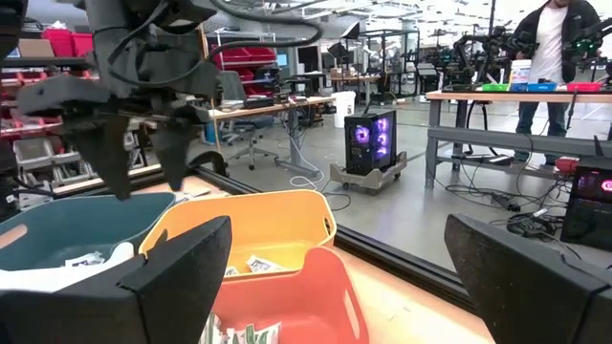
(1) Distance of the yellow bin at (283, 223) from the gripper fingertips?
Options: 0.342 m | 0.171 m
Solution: 0.342 m
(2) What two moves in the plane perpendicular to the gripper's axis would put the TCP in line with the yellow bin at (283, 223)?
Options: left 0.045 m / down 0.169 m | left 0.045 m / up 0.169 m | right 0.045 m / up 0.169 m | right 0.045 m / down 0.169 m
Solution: left 0.045 m / down 0.169 m
